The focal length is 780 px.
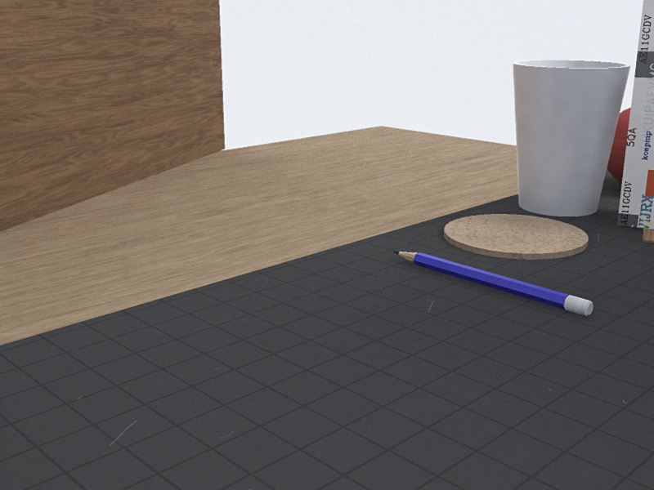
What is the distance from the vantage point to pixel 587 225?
575 mm

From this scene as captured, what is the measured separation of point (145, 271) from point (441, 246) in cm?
278.0

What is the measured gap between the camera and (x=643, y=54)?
1.741 feet

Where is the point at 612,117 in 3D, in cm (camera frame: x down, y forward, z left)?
(-9.5, 57.8, -21.2)

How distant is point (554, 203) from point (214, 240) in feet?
10.101

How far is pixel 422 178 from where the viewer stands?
487.7cm

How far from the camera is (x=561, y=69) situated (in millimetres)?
558

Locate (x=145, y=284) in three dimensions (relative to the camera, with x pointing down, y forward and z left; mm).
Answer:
(154, 3032, 708)

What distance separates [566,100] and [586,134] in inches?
1.19

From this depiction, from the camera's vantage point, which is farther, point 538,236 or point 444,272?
point 538,236

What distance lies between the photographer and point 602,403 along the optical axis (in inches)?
12.59

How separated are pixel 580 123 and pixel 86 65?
4.029m

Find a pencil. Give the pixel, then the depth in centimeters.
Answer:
[501, 282], 44.0 centimeters

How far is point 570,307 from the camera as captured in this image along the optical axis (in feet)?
1.347

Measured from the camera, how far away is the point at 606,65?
0.615 metres

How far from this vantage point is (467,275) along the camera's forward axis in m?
0.456

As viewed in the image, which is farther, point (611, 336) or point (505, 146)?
point (505, 146)

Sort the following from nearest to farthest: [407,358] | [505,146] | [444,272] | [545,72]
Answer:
[407,358] → [444,272] → [545,72] → [505,146]
